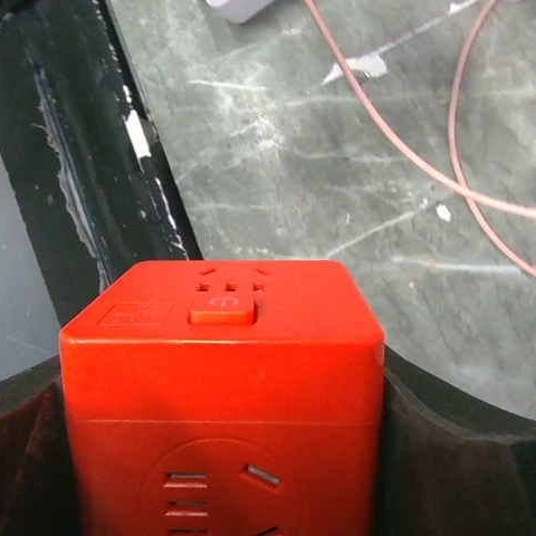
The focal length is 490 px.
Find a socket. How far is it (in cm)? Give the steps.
Position in the image: (222, 351)
Edge pixels: (64, 398), (381, 398)
Span in the image = 381 - 64 = 317 px
Actual span ≈ 5.6 cm
Depth = focal length * actual span / span in the image = 490 * 5.6 / 317 = 8.7 cm
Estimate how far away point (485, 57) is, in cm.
21.6
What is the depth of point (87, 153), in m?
0.316
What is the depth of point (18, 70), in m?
0.331
